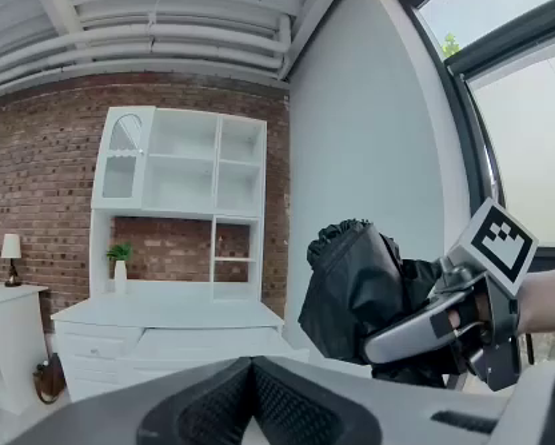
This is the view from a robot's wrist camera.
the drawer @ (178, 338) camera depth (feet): 2.0
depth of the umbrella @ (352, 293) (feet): 0.6
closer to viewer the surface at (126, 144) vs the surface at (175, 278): surface at (126, 144)
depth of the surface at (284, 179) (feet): 5.5
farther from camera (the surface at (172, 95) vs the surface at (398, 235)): surface at (172, 95)
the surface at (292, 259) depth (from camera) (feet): 5.0
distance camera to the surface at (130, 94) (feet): 4.3
